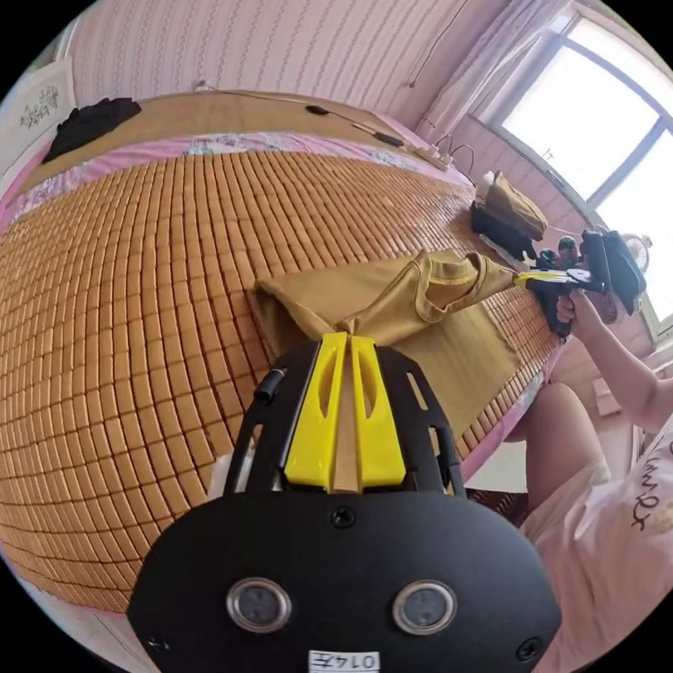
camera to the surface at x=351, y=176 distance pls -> The surface at x=351, y=176 sits about 613 millimetres away.
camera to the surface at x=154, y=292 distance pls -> The surface at x=154, y=292 sits about 282 millimetres away.
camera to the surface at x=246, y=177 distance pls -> The surface at x=246, y=177 sits about 466 millimetres away.
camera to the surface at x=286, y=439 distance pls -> The surface at x=286, y=439 sits about 70 millimetres away.
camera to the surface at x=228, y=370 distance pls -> The surface at x=228, y=370 sits about 278 millimetres away.
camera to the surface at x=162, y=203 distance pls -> The surface at x=162, y=203 sits about 352 millimetres away.
